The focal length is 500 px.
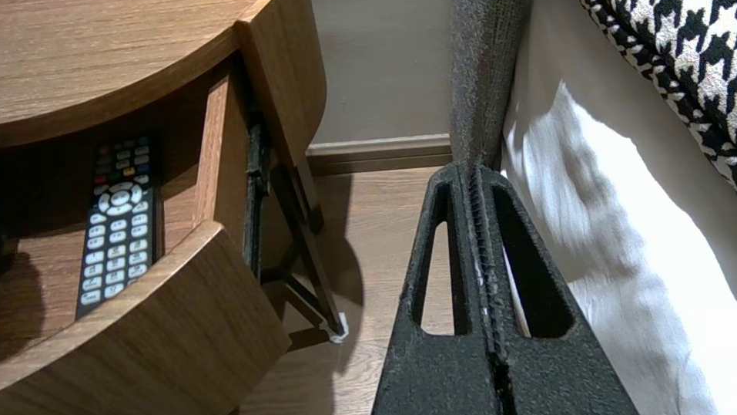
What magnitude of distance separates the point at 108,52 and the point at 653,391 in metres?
0.400

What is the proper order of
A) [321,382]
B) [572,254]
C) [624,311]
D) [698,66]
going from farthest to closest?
[321,382] → [572,254] → [624,311] → [698,66]

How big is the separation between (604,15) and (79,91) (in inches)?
12.90

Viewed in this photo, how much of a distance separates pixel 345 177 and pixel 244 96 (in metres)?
0.672

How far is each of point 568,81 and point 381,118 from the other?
60.4 centimetres

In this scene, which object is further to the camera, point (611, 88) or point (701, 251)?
point (611, 88)

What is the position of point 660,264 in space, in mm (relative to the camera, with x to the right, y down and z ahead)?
(160, 31, 258)

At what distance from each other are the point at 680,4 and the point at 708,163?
82mm

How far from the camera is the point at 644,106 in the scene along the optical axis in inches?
10.96

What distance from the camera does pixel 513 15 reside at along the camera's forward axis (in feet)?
1.311

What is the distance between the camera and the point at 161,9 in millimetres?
385

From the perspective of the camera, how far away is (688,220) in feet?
0.807

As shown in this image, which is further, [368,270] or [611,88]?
[368,270]

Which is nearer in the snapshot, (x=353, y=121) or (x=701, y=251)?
(x=701, y=251)

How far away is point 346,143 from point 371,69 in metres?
0.189

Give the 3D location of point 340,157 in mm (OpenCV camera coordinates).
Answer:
(-54, -102, 1019)

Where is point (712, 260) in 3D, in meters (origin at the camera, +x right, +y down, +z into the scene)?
(0.170, 0.026, 0.230)

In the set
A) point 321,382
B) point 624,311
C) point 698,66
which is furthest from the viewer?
point 321,382

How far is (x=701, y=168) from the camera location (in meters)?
0.242

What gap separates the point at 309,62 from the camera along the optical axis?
45.4cm

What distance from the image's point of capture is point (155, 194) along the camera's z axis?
1.153 feet

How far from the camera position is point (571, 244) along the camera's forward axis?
0.358 meters

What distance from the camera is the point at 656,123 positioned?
271 mm
